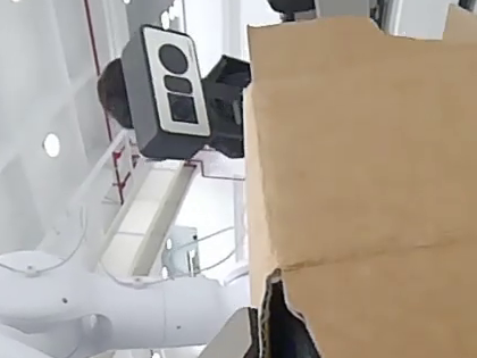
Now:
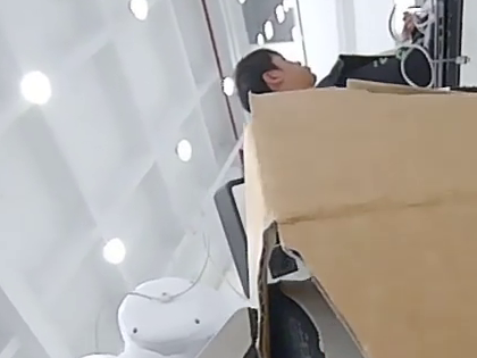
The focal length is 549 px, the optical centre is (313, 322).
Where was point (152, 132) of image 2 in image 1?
[16, 121]
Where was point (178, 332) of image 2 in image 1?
[44, 310]
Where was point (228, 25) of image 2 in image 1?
[110, 23]
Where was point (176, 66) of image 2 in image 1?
[49, 56]
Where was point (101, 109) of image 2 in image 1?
out of view
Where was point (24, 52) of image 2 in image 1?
out of view
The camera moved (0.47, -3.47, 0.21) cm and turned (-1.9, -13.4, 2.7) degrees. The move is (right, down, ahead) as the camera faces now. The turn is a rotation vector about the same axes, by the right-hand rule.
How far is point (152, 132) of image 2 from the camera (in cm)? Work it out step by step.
In image 1: (16, 121)
Lens distortion: small
With the camera's turn undone = (16, 121) rotated by (1.9, 13.4, -2.7) degrees = (155, 130)
Parallax in x = 155 - 152 = 3 px, too small to triangulate
Depth by eye ~ 556.5 cm
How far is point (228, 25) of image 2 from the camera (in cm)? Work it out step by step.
In image 1: (110, 23)
Lens distortion: too large to triangulate
Depth by eye ~ 659.1 cm
